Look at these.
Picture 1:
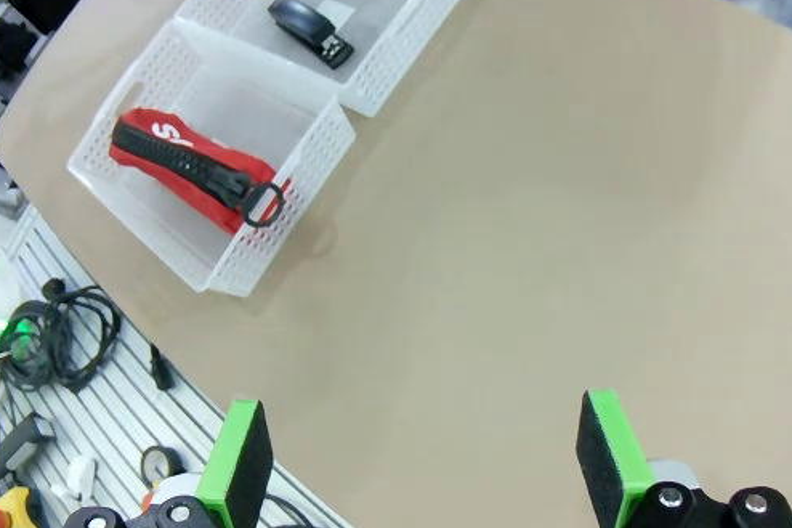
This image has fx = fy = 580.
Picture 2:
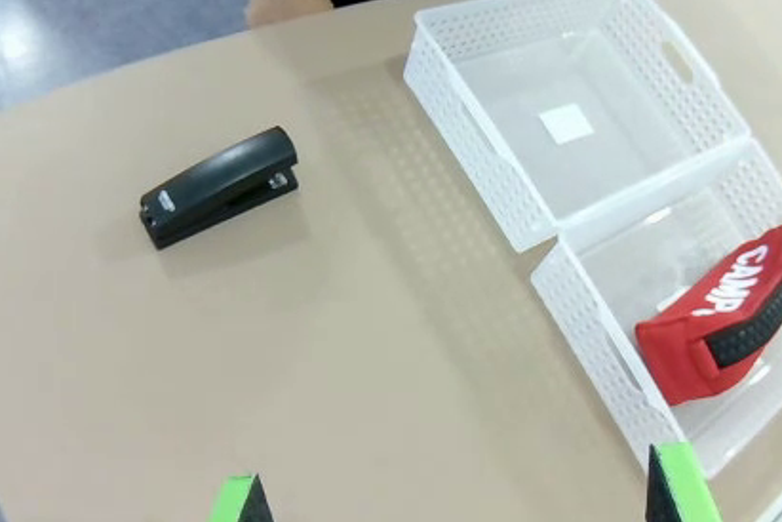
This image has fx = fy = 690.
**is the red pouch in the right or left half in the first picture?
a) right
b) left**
b) left

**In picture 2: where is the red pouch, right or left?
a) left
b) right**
b) right

